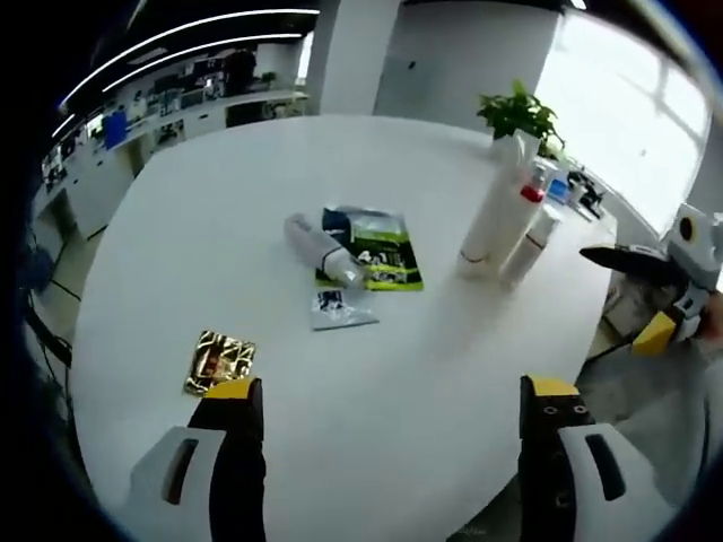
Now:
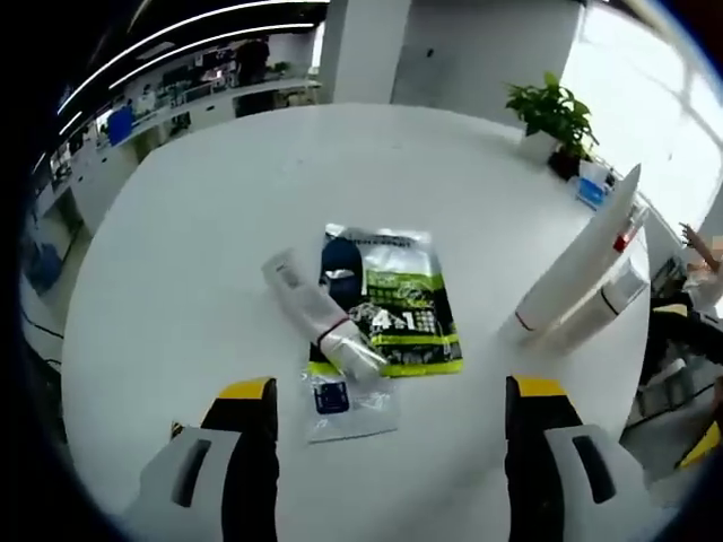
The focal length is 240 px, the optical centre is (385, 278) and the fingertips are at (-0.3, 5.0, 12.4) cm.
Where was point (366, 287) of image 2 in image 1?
[354, 238]
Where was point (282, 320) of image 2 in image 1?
[293, 260]
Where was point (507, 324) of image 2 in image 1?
[458, 262]
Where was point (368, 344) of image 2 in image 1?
[358, 264]
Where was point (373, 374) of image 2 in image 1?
[360, 282]
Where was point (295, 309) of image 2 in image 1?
[307, 244]
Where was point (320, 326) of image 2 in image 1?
[325, 250]
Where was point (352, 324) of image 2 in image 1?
[346, 251]
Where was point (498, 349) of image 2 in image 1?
[451, 278]
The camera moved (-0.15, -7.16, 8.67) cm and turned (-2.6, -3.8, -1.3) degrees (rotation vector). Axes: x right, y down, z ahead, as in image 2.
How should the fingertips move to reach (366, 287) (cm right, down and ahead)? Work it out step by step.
Match in image 1: (354, 238)
Lens distortion: small
Without the rotation = (354, 238) rotated by (2.6, 3.8, 1.3) degrees = (371, 226)
Parallax in y = 226 - 287 = -61 px
Pixels from centre = 226 - 278 = -52 px
Depth = (focal length * move down - pixels from centre * move ahead) / parallax = (240 * (-7.16) - (-52) * 8.67) / (-61) = (-1718.4 - (-450.84)) / (-61) = -1267.56 / (-61) = 20.8 cm
Right of the camera = (x - centre x) * depth / focal length = (366 - 385) * 20.8 / 240 = -1.6 cm
Down from the camera = (y - centre y) * depth / focal length = (287 - 278) * 20.8 / 240 = 0.8 cm
Offset = (right, down, depth) - fingertips = (-1.6, 0.8, 20.8) - (-0.3, 5.0, 12.4) = (-1.3, -4.2, 8.4) cm
Between the fingers? no
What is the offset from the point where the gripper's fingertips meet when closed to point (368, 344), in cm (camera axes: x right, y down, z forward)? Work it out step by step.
Match in image 1: (358, 264)
Lens distortion: small
Without the rotation = (358, 264) rotated by (2.6, 3.8, 1.3) degrees = (374, 253)
Parallax in y = 253 - 344 = -91 px
Pixels from centre = 253 - 278 = -25 px
Depth = (focal length * move down - pixels from centre * move ahead) / parallax = (240 * (-7.16) - (-25) * 8.67) / (-91) = (-1718.4 - (-216.75)) / (-91) = -1501.65 / (-91) = 16.5 cm
Right of the camera ≈ -1.2 cm
Down from the camera ≈ 4.7 cm
Offset = (right, down, depth) - fingertips = (-1.2, 4.7, 16.5) - (-0.3, 5.0, 12.4) = (-0.9, -0.3, 4.1) cm
Between the fingers? no
